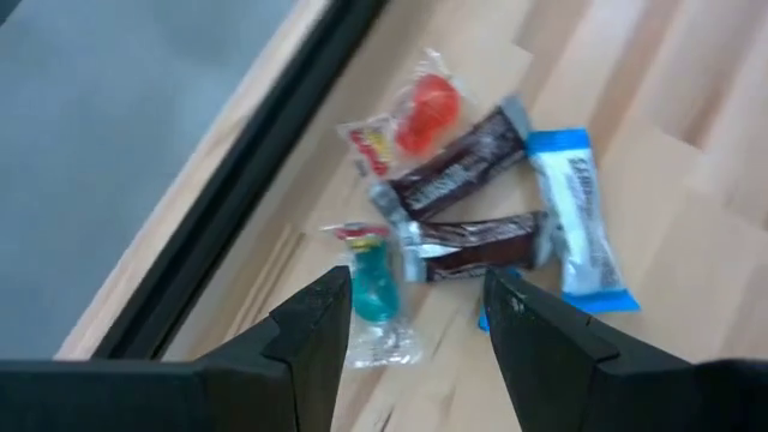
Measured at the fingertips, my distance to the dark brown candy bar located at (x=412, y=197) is 8.1 centimeters.
